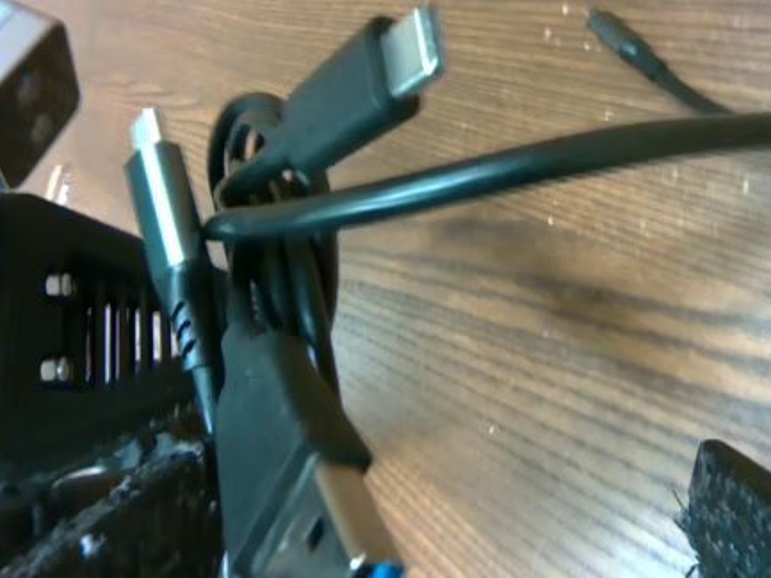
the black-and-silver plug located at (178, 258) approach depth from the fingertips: 3.5 centimeters
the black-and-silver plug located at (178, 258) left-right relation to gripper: Left
